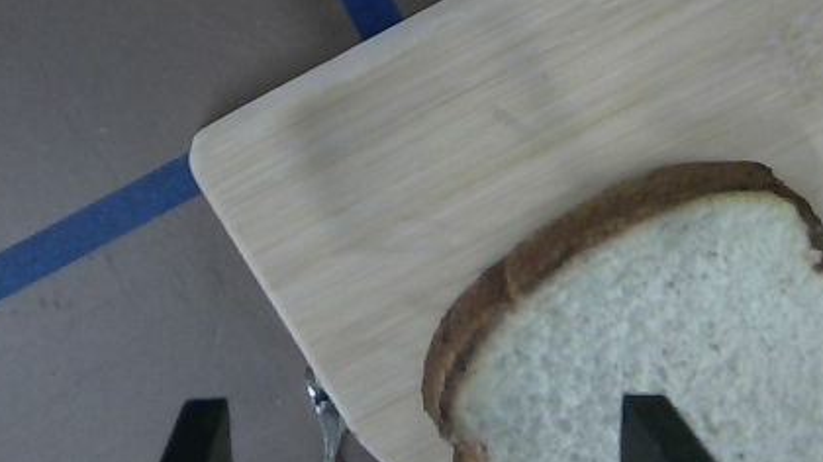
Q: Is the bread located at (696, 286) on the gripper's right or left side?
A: Confirmed: right.
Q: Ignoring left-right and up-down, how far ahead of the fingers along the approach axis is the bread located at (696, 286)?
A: Approximately 1.2 in.
